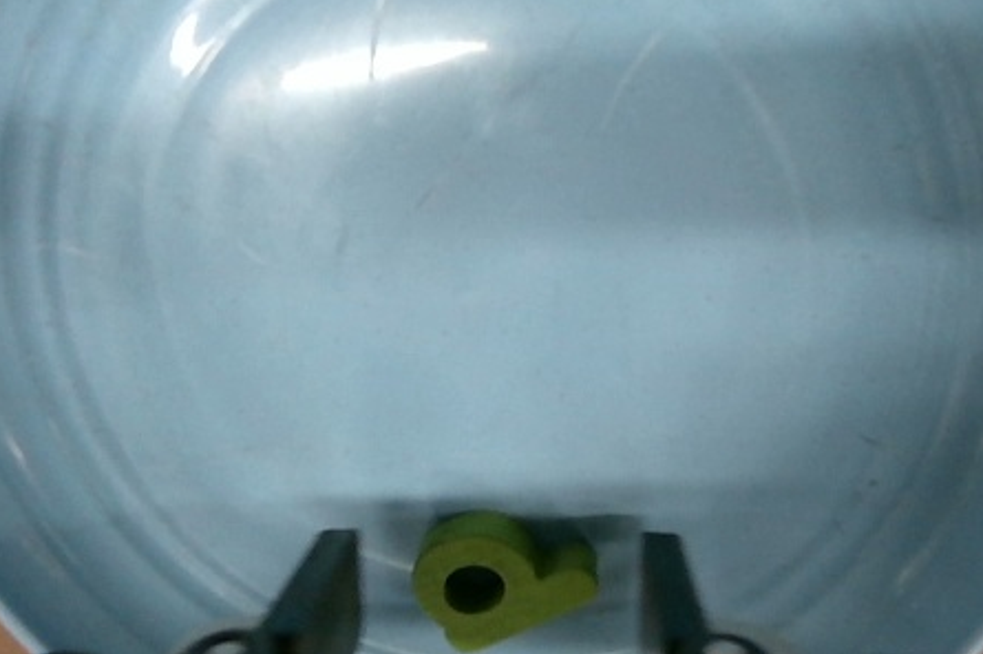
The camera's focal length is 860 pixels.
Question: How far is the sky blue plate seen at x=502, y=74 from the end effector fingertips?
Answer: 0.100 meters

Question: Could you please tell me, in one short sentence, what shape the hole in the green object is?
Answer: The hole is round.

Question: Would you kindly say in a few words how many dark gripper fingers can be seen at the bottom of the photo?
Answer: Two gripper fingers.

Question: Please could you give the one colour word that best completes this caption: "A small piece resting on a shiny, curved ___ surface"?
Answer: Blue

